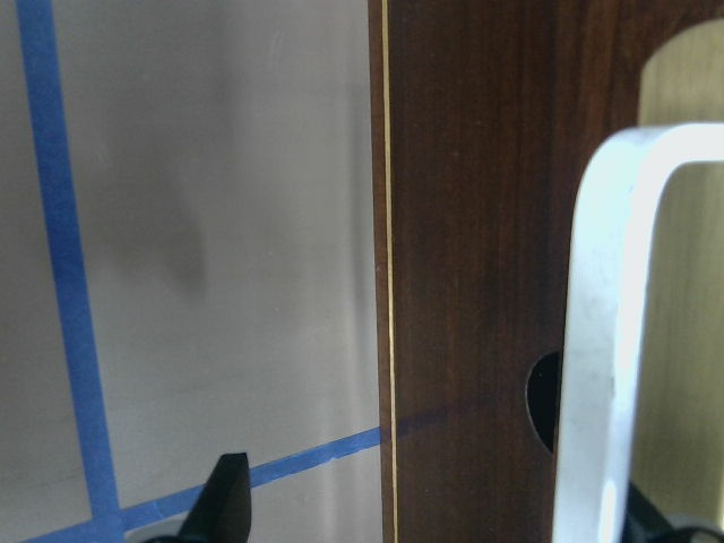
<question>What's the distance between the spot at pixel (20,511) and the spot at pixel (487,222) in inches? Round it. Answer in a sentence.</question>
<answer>The vector from the spot at pixel (20,511) to the spot at pixel (487,222) has a length of 8 inches.</answer>
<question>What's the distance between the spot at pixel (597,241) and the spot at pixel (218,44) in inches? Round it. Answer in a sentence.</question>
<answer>The vector from the spot at pixel (597,241) to the spot at pixel (218,44) has a length of 6 inches.</answer>
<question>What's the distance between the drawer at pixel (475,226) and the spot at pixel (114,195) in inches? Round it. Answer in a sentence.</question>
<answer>The vector from the drawer at pixel (475,226) to the spot at pixel (114,195) has a length of 5 inches.</answer>
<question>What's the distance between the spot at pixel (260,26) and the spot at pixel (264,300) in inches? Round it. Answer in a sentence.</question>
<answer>The vector from the spot at pixel (260,26) to the spot at pixel (264,300) has a length of 4 inches.</answer>
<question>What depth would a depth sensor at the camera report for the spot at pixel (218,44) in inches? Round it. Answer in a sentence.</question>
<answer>The camera is separated from the spot at pixel (218,44) by 8 inches.</answer>
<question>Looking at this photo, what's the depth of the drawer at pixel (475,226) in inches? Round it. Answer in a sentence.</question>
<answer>Relative to the camera, the drawer at pixel (475,226) sits at a depth of 8 inches.</answer>
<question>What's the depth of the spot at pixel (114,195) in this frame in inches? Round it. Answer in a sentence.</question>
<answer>The spot at pixel (114,195) has a depth from the camera of 8 inches.</answer>
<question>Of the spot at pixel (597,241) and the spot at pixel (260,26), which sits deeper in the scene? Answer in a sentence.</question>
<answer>For the spot at pixel (597,241) versus the spot at pixel (260,26), the deeper object is the spot at pixel (260,26).</answer>
